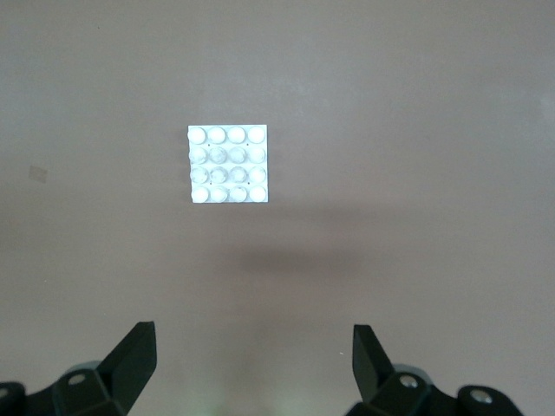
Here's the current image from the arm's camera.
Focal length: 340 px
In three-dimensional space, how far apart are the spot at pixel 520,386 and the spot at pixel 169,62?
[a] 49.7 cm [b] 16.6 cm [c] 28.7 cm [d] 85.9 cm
d
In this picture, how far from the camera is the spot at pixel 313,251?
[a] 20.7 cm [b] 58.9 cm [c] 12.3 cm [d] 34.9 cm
b
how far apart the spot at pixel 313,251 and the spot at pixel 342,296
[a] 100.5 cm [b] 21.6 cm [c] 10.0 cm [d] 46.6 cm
c
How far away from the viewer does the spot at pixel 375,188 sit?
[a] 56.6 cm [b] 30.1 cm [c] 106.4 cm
a
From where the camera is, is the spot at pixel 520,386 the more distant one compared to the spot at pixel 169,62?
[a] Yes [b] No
a
